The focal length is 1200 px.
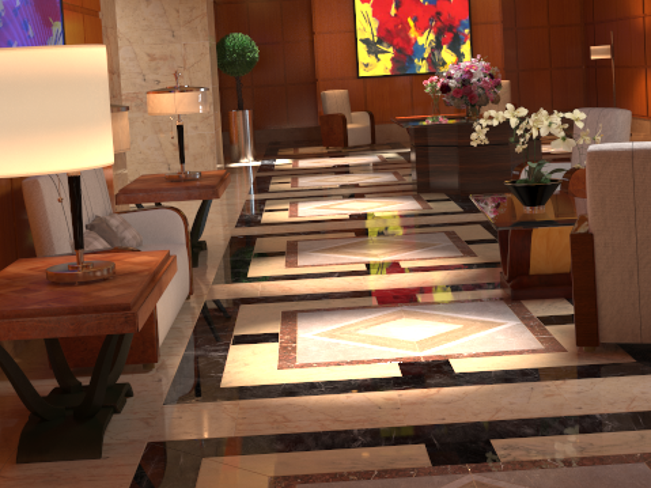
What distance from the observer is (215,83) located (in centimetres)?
1649

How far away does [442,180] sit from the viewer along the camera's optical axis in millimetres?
12377

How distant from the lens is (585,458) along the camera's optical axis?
4.16 meters

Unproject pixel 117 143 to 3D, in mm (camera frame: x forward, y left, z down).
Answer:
(4530, 786, -380)

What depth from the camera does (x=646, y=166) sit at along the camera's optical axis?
5.23 metres

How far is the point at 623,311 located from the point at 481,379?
76 cm

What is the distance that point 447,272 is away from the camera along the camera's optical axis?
7841 millimetres

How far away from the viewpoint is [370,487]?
4006 millimetres

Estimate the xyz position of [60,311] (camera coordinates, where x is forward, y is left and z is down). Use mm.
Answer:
(4184, 916, 233)

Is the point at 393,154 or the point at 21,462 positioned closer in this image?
the point at 21,462

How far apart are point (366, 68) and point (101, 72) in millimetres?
18718

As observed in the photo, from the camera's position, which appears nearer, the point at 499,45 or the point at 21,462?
the point at 21,462

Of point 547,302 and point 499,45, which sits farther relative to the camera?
point 499,45

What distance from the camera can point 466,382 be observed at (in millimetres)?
5194

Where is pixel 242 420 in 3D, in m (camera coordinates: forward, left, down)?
(4.83, 0.33, 0.70)

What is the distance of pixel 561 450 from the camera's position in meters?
4.25

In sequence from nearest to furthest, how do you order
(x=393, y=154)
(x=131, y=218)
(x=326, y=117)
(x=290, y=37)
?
(x=131, y=218)
(x=393, y=154)
(x=326, y=117)
(x=290, y=37)

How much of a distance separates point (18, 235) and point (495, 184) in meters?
6.83

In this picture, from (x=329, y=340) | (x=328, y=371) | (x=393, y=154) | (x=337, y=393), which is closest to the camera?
(x=337, y=393)

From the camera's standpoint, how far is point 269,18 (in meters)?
22.4

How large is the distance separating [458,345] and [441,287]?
152 centimetres

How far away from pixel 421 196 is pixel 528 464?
822cm

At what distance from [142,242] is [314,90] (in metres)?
15.9
